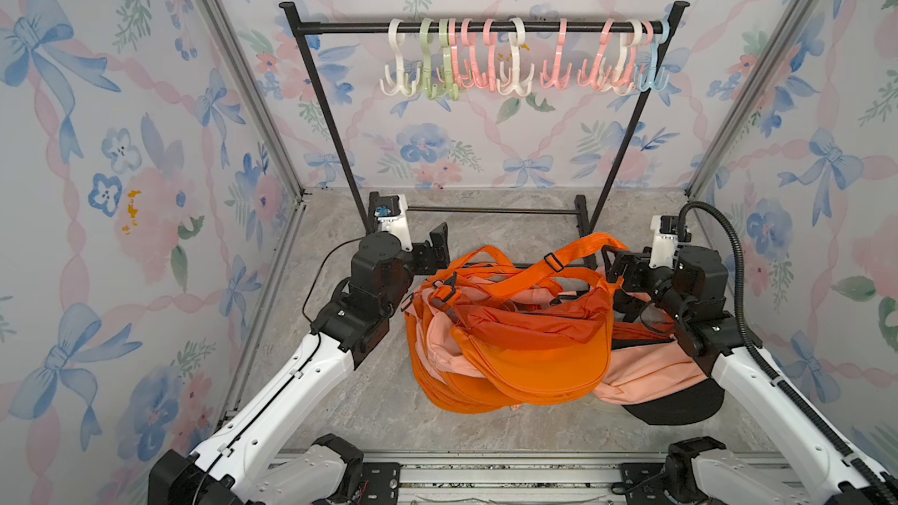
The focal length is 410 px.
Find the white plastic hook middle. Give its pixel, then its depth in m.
(516, 30), 0.666 m
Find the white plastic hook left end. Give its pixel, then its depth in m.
(405, 83), 0.735 m
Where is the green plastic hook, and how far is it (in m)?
(427, 28), 0.665 m
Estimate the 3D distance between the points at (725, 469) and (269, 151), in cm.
118.2
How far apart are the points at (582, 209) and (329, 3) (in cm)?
79.5
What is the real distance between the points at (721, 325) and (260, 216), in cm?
104.8
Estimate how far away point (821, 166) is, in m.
0.818
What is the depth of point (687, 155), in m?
1.183
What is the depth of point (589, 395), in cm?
69.8
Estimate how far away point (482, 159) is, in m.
1.197
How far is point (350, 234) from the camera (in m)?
1.137
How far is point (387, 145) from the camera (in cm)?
115.2
